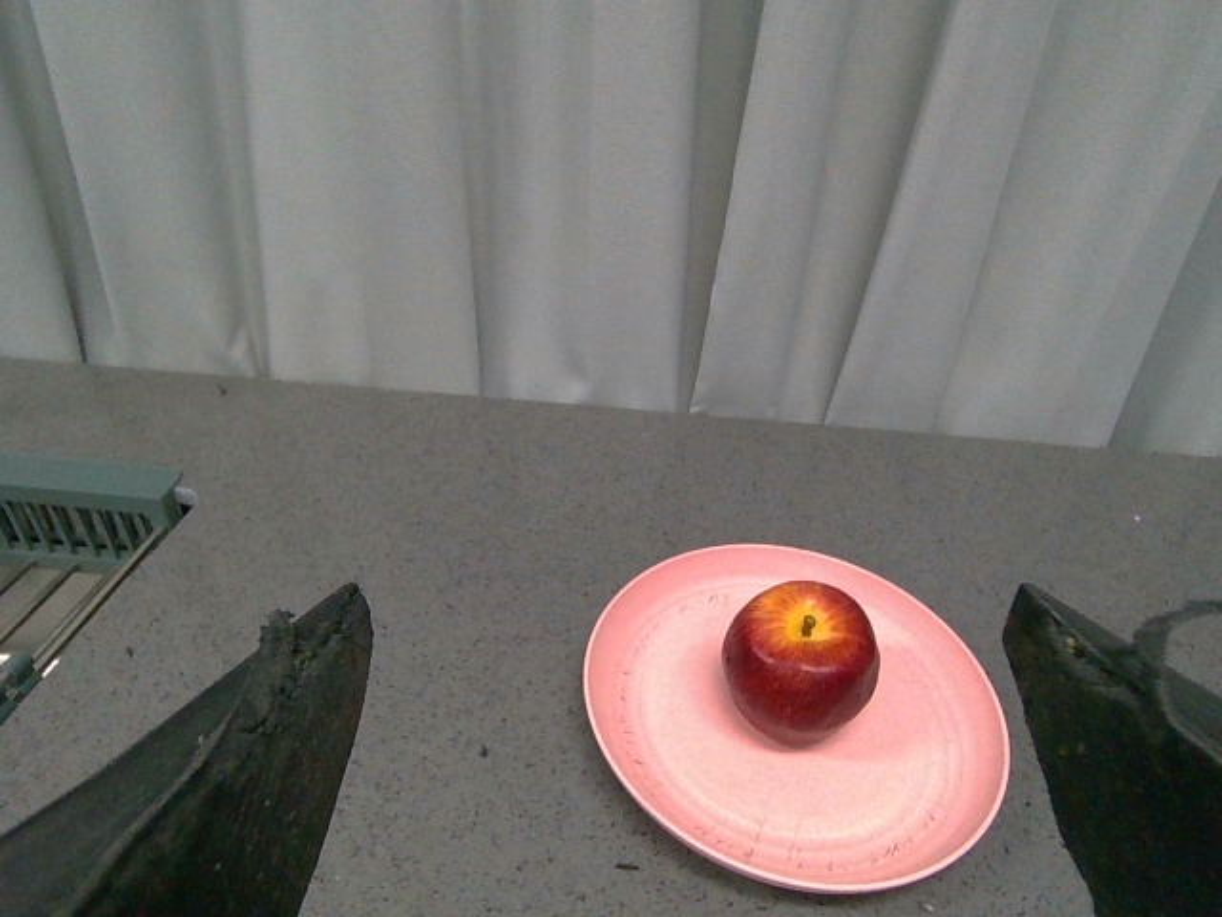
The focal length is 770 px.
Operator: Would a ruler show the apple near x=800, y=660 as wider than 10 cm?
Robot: No.
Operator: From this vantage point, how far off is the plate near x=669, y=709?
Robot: 42.6 cm.
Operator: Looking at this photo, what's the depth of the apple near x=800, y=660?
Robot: 37.4 cm.
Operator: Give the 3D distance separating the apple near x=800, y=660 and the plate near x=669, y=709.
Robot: 9.0 cm.
